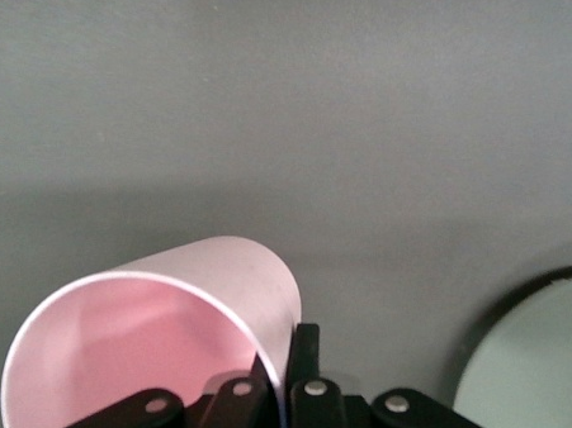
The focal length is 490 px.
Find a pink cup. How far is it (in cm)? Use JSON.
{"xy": [180, 318], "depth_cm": 19.8}
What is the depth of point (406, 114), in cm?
34.1
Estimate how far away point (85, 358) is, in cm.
15.0
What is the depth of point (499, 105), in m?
0.34
